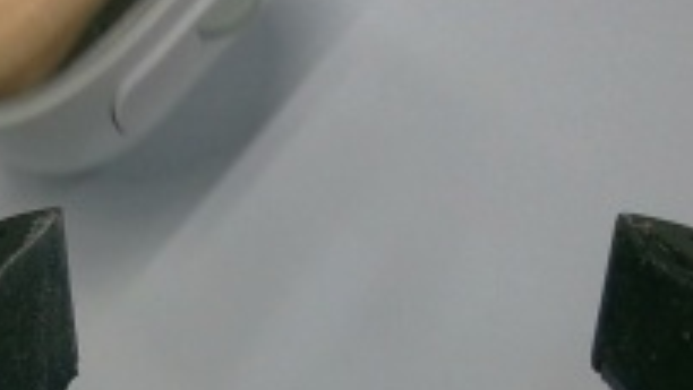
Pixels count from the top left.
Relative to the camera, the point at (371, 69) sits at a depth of 253 mm.
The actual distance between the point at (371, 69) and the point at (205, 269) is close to 88 mm.
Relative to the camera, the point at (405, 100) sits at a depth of 249 mm.
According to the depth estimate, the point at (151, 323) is 212 mm from the camera.
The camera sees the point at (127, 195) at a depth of 228 mm.
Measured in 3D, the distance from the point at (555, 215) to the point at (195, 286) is 114 mm.
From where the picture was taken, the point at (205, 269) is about 220 mm away.
